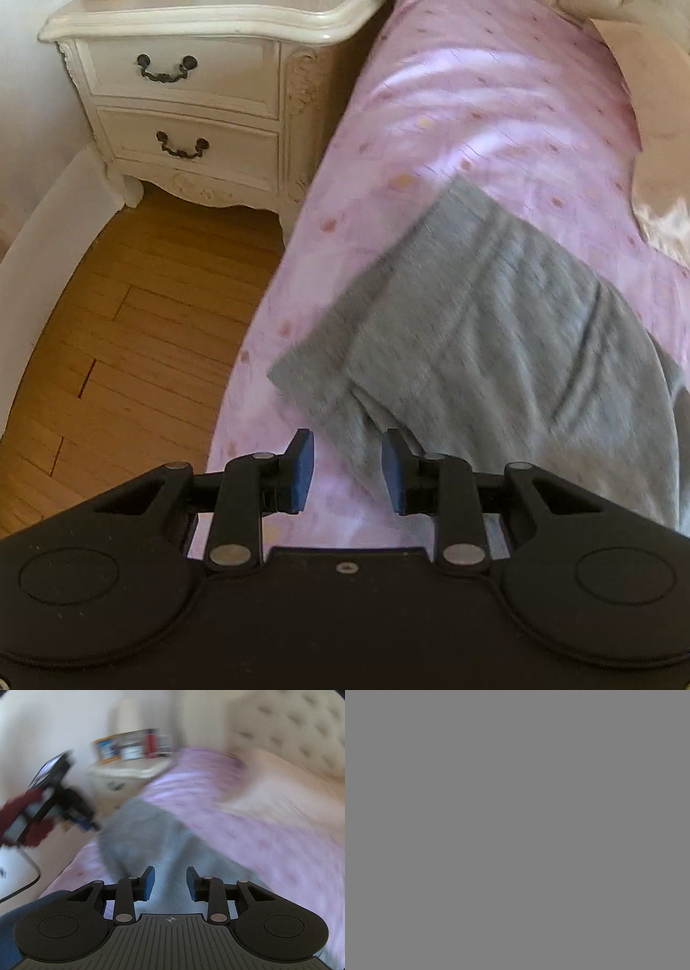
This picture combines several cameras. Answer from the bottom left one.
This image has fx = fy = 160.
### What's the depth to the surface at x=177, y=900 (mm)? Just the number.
206

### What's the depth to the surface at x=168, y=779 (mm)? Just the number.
525

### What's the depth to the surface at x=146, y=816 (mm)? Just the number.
338

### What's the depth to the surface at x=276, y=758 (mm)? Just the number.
381

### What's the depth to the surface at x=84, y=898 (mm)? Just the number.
72

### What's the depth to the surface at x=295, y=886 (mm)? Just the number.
205

